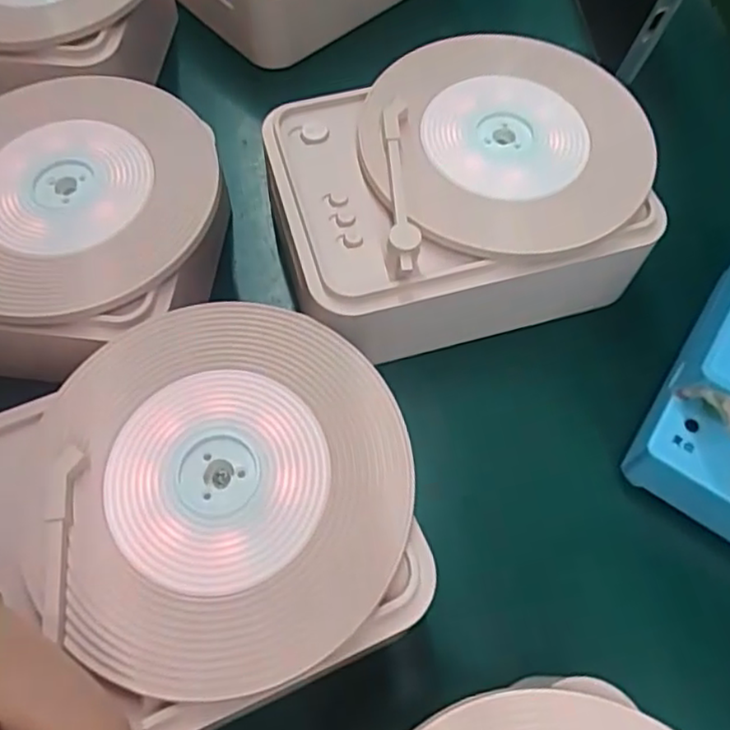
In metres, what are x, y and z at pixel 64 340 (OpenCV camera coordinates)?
(-0.093, -0.008, 0.200)

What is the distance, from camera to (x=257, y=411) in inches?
7.17

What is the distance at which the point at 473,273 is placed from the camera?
0.210 metres

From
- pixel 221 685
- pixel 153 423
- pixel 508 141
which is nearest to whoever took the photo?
pixel 221 685

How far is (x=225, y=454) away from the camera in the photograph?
0.584 feet

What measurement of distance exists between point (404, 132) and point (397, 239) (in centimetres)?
5.1

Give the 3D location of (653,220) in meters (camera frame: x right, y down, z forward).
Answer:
(0.096, -0.049, 0.222)

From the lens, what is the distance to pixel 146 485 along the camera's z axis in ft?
0.566

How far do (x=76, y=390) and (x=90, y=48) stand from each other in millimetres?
150

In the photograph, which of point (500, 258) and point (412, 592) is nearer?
point (412, 592)

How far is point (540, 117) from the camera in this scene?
0.763 ft

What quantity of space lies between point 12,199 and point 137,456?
101 mm

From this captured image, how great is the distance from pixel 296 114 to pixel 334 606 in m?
0.169

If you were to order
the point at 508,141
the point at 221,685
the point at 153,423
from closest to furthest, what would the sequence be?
the point at 221,685, the point at 153,423, the point at 508,141

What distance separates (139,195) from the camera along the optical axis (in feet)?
0.690

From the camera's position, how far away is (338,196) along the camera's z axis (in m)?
0.222

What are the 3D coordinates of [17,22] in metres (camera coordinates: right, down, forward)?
(-0.140, -0.138, 0.248)

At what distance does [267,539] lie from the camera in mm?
168

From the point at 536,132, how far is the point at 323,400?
0.416 ft

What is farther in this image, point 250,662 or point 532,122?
point 532,122

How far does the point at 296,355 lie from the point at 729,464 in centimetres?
13.1

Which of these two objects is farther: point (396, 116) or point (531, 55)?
point (531, 55)

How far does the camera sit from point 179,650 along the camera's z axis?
157mm
